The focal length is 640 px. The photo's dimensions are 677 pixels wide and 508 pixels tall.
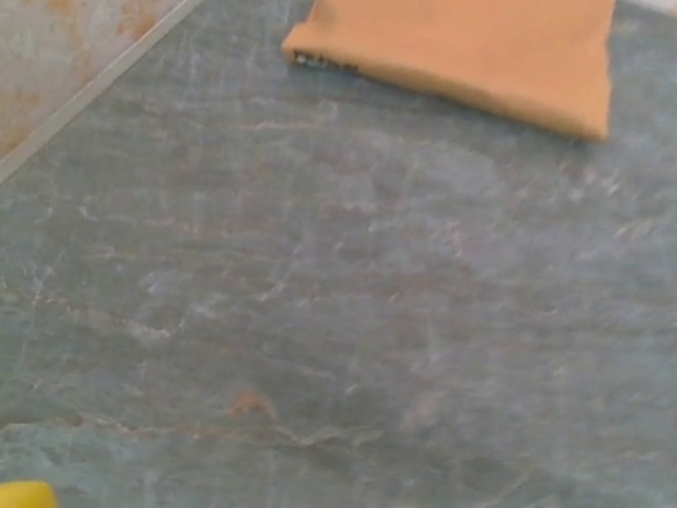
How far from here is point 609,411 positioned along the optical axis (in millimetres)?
290

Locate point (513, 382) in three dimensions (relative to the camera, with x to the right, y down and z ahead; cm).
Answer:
(8.2, 6.0, 29.5)

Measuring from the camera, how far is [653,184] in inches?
14.95

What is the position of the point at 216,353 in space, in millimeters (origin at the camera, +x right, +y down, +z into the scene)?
(-55, 45, 293)

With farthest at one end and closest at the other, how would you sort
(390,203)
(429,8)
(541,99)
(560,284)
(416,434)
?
1. (429,8)
2. (541,99)
3. (390,203)
4. (560,284)
5. (416,434)

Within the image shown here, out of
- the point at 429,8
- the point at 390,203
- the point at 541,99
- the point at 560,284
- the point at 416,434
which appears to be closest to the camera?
the point at 416,434

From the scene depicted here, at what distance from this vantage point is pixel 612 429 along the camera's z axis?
0.935 ft

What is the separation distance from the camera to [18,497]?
8.7 cm

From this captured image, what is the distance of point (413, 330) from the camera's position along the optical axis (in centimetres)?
30.7

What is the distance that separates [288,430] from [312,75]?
234 millimetres

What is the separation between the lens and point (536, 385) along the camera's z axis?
295 millimetres

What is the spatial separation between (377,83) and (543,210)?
0.443ft

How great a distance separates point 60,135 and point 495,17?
280mm

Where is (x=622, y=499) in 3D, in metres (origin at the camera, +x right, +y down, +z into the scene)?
(0.122, 0.105, 0.266)

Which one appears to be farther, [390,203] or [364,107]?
[364,107]

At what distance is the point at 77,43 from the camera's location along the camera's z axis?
0.431 meters

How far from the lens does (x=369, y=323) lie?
12.13 inches

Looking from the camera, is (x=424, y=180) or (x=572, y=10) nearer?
(x=424, y=180)

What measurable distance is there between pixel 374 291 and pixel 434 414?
6.9cm

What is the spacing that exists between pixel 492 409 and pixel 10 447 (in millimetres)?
205

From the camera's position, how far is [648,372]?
30.4 cm

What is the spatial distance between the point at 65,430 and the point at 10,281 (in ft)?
0.273

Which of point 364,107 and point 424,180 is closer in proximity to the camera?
point 424,180
